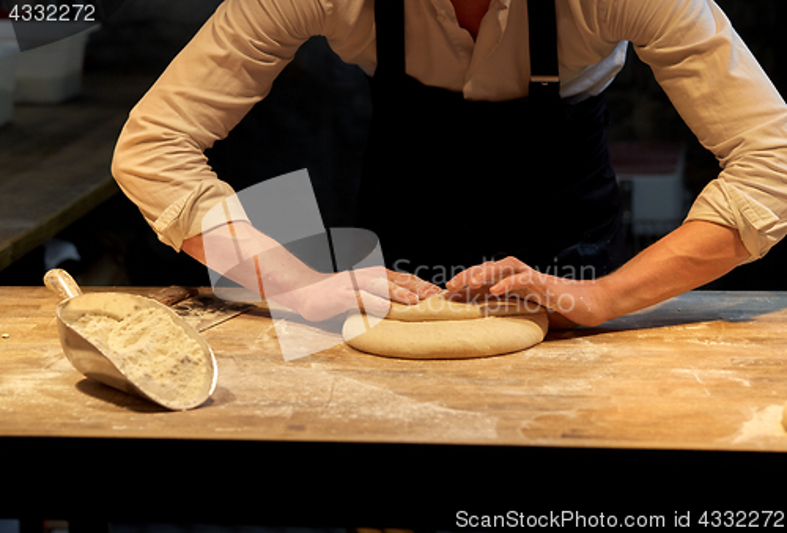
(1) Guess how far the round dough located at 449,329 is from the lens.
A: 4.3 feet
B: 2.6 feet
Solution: A: 4.3 feet
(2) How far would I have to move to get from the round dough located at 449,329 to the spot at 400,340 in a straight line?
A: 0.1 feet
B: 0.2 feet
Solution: B: 0.2 feet
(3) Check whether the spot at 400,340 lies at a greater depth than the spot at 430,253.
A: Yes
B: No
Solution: B: No
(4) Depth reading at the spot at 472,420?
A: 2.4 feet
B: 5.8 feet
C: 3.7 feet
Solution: C: 3.7 feet
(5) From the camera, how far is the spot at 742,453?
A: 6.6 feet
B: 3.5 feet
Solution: B: 3.5 feet
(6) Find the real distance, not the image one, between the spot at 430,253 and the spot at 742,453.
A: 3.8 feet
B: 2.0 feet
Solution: B: 2.0 feet
